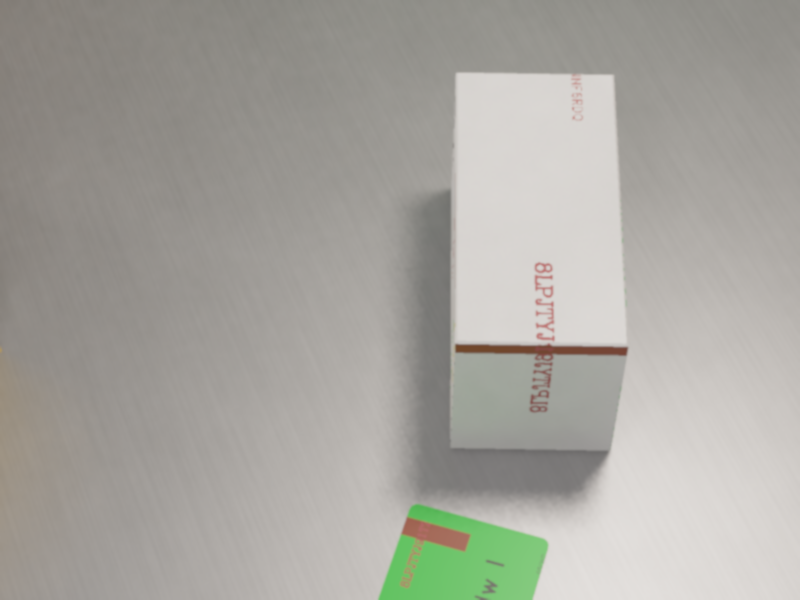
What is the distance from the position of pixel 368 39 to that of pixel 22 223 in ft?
0.572

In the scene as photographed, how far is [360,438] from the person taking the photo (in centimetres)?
79.1

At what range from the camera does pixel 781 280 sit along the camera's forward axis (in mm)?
834

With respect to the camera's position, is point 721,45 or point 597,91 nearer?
point 597,91

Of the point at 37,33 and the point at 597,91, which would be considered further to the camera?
the point at 37,33

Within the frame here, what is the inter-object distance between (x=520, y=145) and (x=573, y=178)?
0.025 metres

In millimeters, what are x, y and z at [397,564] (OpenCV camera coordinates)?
(-1, 97, 760)

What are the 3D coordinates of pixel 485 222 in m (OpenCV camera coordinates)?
(0.031, -0.029, 0.758)

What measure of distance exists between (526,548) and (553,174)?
0.458 ft

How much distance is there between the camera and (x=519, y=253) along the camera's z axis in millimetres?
750

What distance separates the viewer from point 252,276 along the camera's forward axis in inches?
32.86

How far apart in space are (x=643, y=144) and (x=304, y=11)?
16.4cm

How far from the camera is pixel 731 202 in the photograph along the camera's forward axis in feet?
2.812

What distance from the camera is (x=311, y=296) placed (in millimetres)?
829

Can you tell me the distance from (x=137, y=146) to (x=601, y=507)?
10.04 inches

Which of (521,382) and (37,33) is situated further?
(37,33)

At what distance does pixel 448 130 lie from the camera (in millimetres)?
879

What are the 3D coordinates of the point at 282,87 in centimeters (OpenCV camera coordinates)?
(-5.1, -9.2, 89.2)

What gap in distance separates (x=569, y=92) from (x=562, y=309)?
0.102 meters

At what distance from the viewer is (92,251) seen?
33.13 inches

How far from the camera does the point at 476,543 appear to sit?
0.765 m
